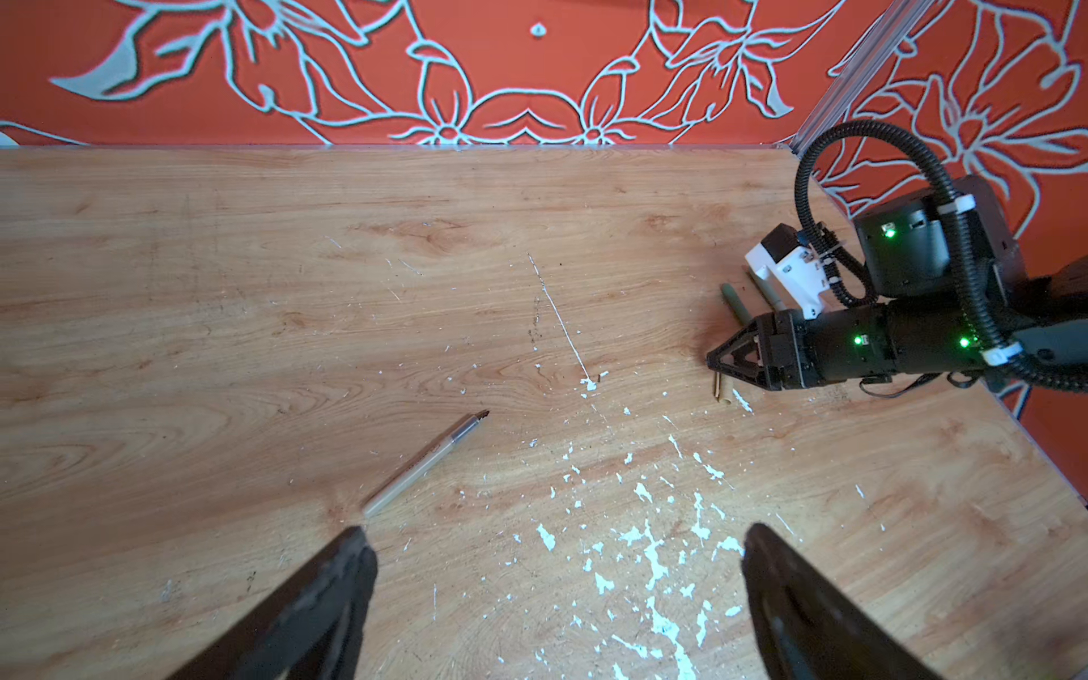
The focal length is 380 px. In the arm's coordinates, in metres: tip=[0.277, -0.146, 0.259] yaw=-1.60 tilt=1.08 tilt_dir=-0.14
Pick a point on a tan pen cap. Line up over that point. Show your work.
Tan pen cap: at (722, 392)
Where the gripper would land: (486, 585)
Offset right in the image ~ 0.244 m
Offset up in the image ~ 0.172 m
Image right, in the arm's axes = (cos(yaw), sin(yaw)) = (cos(-1.60), sin(-1.60)) = (-0.029, -1.000)
Image up, in the arm's axes = (-sin(yaw), cos(yaw)) = (1.000, -0.029)
Move = offset right * image right + offset up * image up = 0.244 * (-0.029, -1.000) + 0.172 * (1.000, -0.029) = (0.165, -0.249) m
Goal = tip + move = (0.277, -0.146) + (0.165, -0.249) = (0.442, -0.395) m
Distance to move = sqrt(0.165**2 + (-0.249)**2) = 0.299 m
Lined up already (within 0.02 m)? 0.299 >= 0.02, so no
